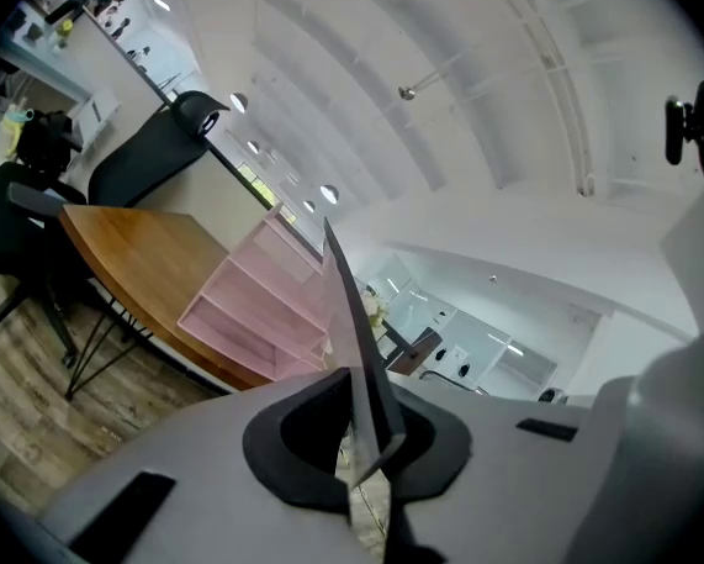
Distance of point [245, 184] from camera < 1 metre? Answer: yes
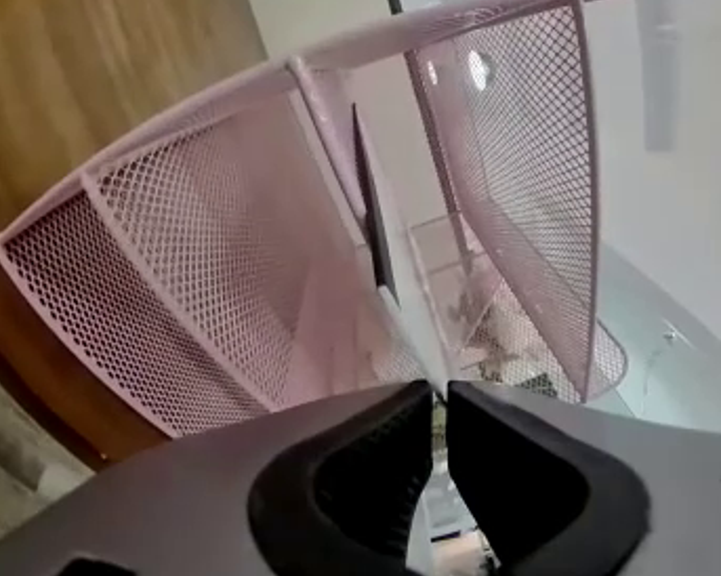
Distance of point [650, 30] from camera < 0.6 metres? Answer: no
